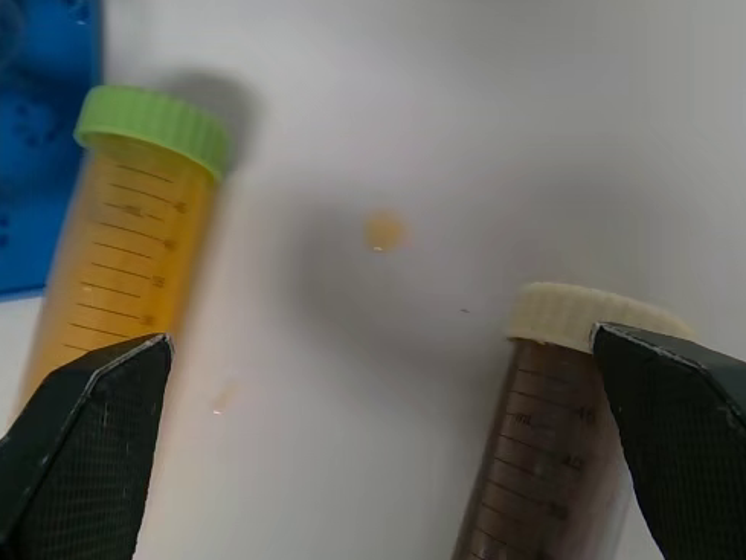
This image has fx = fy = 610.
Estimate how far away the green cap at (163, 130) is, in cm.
13.5
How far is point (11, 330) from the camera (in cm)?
16.4
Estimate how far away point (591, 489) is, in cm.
10.9
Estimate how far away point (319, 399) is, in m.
0.144
